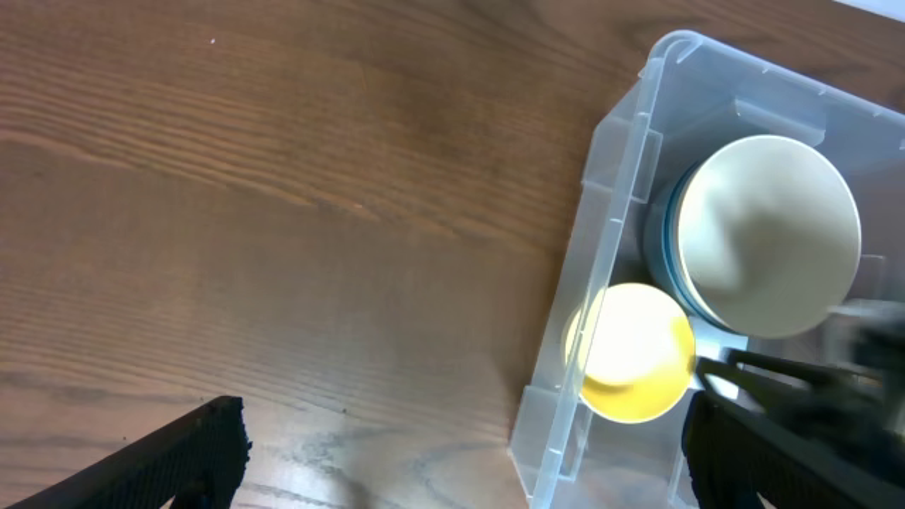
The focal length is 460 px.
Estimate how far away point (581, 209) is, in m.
0.444
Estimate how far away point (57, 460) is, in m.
0.373
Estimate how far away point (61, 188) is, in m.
0.384
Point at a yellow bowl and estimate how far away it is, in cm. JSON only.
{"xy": [639, 359], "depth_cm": 43.1}
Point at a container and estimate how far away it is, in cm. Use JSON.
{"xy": [711, 96], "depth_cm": 38.6}
